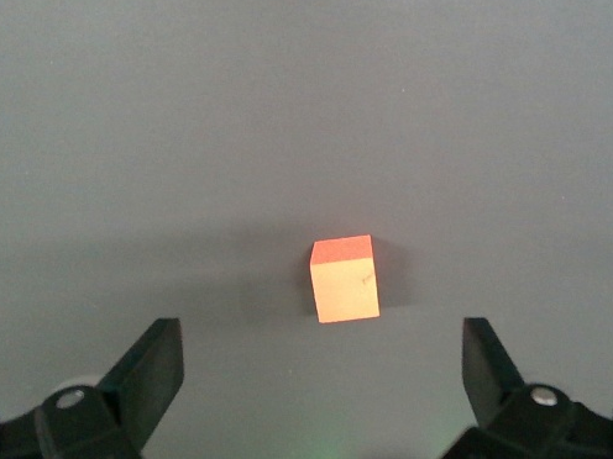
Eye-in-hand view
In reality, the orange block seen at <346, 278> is 6.2 cm wide.
